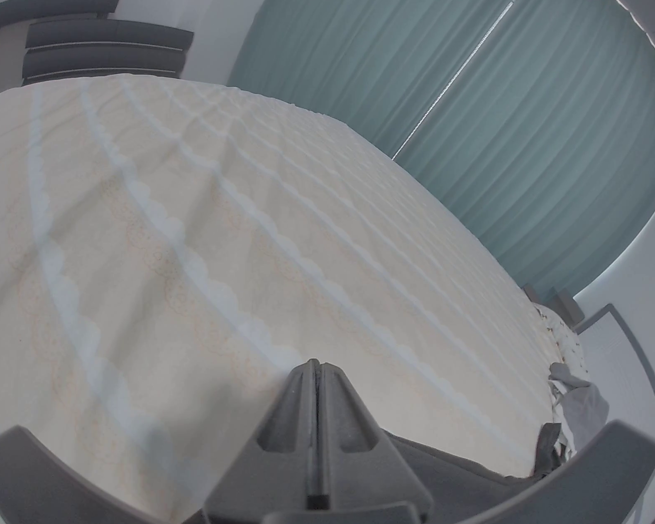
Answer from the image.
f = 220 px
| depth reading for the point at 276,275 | 6.2 in |
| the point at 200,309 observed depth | 4.3 in |
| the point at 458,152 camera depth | 43.7 in |
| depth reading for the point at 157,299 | 3.8 in |
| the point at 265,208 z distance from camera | 7.8 in |
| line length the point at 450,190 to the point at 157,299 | 59.7 in |
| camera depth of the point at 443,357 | 8.0 in |
